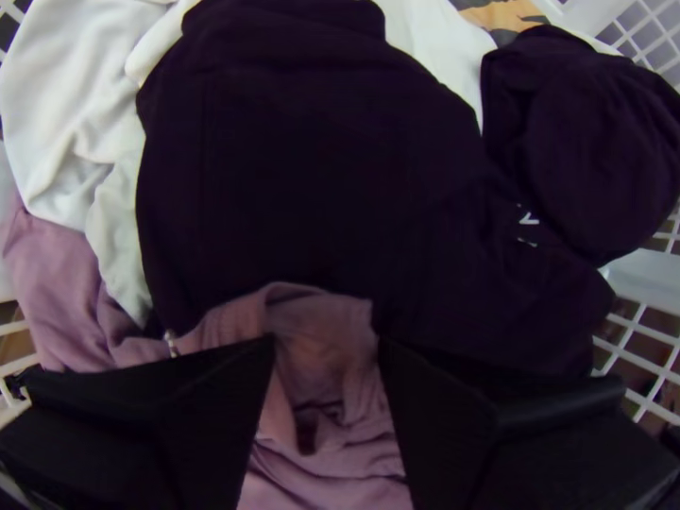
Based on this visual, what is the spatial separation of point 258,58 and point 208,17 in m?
0.031

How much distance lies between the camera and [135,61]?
10.2cm

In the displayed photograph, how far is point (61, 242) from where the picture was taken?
0.119 m

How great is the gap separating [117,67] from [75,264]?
9.8 cm

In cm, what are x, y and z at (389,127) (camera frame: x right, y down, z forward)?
(1.7, -4.3, 10.5)

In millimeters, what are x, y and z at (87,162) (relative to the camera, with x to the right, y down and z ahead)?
(-121, -46, 118)

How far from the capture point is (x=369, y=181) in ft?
0.346

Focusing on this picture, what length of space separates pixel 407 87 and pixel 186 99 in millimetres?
79

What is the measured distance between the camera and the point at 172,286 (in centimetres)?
10.5

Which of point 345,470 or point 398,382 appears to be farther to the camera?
point 345,470

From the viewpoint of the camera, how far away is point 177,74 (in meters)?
0.095

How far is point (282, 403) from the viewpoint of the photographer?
0.108 metres

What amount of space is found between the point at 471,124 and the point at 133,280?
0.513ft

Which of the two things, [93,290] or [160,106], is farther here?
[93,290]

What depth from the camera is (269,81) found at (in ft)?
0.315

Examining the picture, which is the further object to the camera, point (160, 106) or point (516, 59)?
point (516, 59)

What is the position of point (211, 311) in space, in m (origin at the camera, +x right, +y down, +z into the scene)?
(-0.044, 0.019, 0.105)

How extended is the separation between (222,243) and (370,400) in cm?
7.7

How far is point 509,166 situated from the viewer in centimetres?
13.1

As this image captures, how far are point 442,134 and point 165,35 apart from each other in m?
0.121

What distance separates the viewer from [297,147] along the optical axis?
0.101 metres
